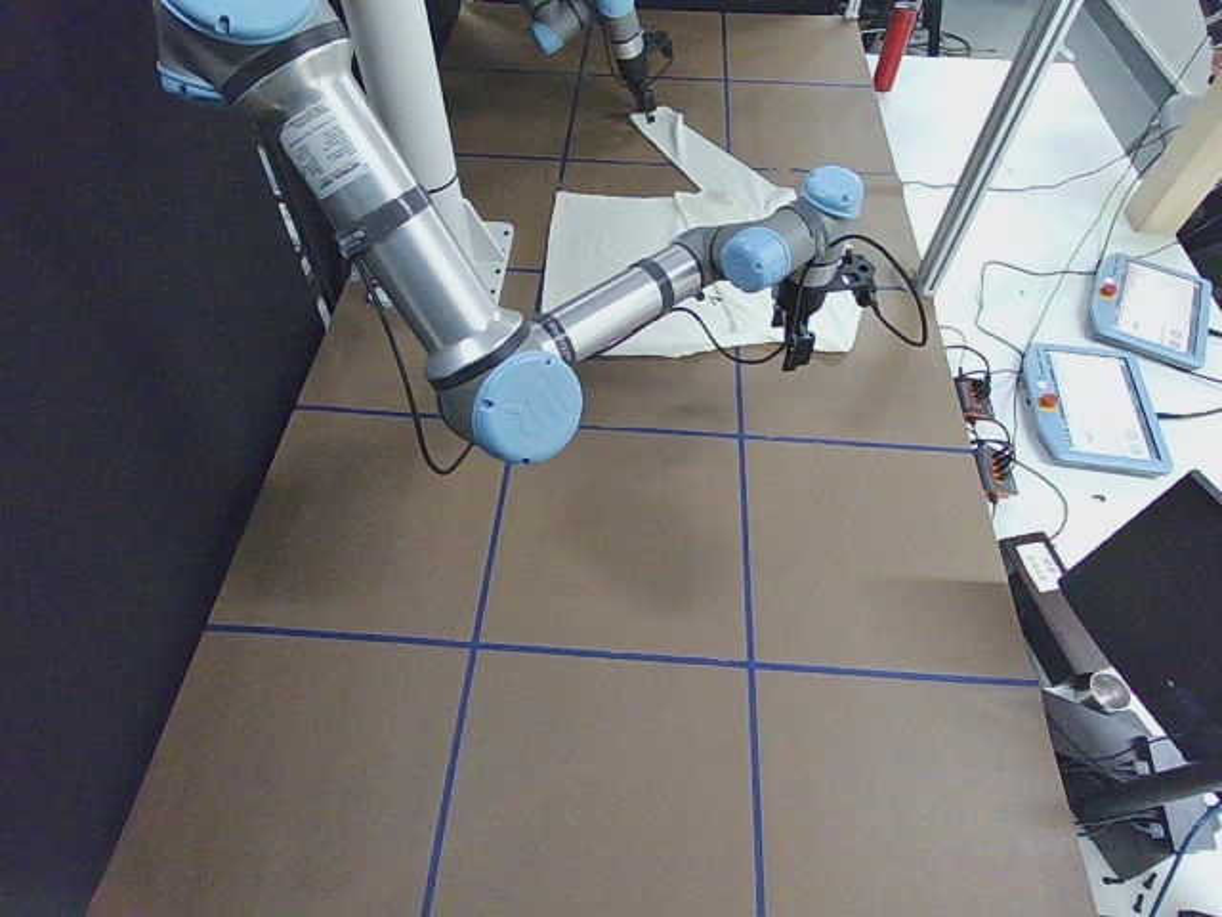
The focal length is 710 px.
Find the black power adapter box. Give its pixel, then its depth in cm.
(1060, 646), 106.7 cm
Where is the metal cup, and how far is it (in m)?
(1108, 690), 1.060 m
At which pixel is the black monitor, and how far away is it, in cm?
(1150, 598), 87.0 cm
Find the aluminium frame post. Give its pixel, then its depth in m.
(1026, 62), 1.061 m
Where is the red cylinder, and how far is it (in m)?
(900, 31), 1.960 m
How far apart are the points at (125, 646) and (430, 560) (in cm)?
40.5
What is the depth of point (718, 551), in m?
1.109
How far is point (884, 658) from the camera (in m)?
1.009
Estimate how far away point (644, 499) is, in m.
1.158
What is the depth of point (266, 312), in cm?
122.5
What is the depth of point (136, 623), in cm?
95.2
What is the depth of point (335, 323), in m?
1.383
